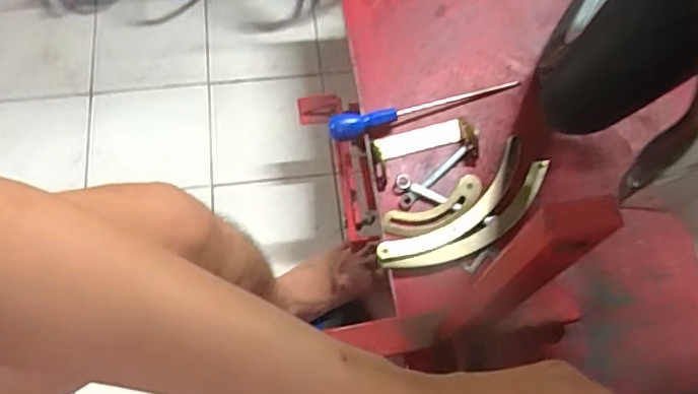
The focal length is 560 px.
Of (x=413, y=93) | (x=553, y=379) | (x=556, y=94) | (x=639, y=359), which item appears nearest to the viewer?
(x=553, y=379)

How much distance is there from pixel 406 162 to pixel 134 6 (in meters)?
0.623

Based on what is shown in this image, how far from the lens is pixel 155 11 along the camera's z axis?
40.28 inches

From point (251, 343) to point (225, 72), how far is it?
32.21 inches

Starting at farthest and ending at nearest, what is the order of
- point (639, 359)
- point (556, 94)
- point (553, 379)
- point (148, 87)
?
point (148, 87), point (639, 359), point (556, 94), point (553, 379)

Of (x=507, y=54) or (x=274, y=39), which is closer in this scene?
(x=507, y=54)

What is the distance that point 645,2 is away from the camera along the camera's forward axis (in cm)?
42.0

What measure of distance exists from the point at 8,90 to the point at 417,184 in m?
0.730

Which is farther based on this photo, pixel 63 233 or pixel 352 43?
pixel 352 43

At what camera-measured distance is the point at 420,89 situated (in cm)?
78.2

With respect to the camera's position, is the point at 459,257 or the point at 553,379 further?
the point at 459,257

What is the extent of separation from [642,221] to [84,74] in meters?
0.891

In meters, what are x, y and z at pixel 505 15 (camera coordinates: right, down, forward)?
(0.227, -0.262, 0.815)

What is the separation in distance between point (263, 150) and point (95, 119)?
0.292m

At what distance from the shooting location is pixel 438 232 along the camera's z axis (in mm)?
681

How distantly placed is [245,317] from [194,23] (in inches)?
34.79

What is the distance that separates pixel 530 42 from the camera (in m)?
0.797

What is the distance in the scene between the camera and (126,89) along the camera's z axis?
97.1 centimetres

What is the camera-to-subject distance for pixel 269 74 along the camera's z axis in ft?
3.268

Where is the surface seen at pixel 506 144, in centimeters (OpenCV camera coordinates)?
(20.8, -6.9, 74.1)

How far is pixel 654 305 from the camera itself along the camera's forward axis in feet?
2.154

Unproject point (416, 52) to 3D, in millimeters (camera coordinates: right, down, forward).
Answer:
(95, -203, 792)

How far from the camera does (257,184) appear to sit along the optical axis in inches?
36.00
